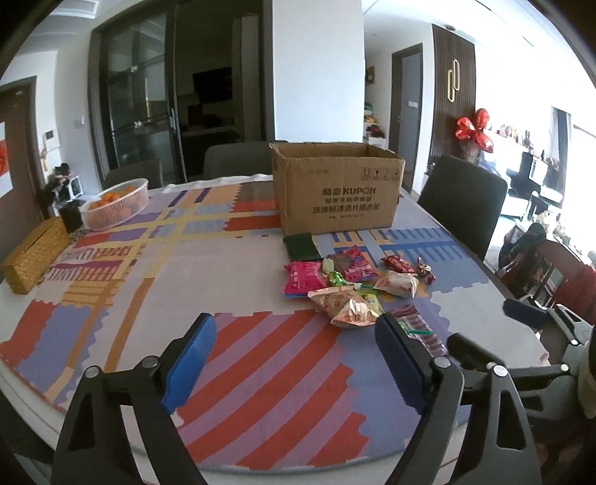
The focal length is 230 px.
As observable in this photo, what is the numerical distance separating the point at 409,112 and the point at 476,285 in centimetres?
359.9

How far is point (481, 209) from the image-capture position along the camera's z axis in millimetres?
603

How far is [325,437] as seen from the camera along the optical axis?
0.506 feet

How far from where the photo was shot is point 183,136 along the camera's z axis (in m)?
2.871

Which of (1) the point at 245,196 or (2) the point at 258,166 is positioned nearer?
(1) the point at 245,196

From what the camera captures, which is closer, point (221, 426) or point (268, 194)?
point (221, 426)

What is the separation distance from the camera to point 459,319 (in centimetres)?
25.2

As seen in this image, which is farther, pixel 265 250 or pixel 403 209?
pixel 403 209

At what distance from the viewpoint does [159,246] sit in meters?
0.413

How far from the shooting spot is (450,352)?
5.00 inches

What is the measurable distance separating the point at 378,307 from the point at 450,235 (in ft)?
1.029

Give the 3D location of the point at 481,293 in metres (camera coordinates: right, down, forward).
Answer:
(0.310, 0.067, 0.285)

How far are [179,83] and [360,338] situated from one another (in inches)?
158.03

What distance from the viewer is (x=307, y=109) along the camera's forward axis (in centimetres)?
128.1

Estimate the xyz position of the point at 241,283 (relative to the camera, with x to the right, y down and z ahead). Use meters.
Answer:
(-0.079, 0.044, 0.326)

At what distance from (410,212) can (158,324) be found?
22.96 inches

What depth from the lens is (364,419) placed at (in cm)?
16.6

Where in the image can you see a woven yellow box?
(35, 257)
